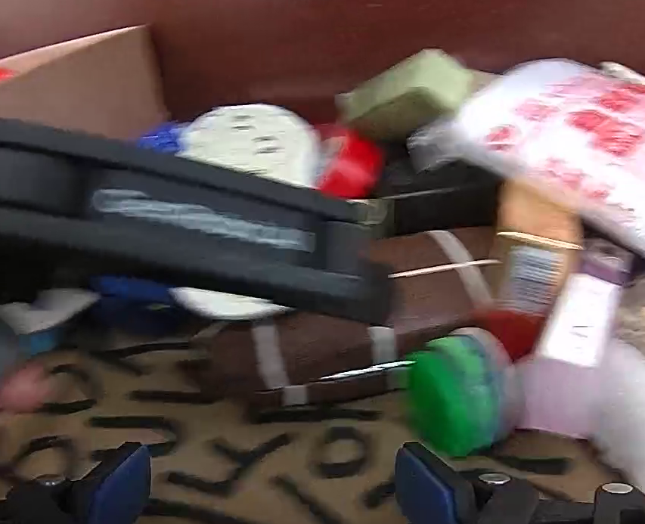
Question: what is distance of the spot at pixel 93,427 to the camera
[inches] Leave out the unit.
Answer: 7.8

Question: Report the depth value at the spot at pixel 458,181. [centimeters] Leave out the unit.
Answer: 24.3

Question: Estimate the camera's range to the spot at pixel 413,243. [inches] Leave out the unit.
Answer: 8.8

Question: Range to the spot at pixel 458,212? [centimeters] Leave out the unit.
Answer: 24.3

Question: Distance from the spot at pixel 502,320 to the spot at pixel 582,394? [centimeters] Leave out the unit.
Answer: 4.1

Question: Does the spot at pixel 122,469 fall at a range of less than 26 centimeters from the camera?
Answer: yes

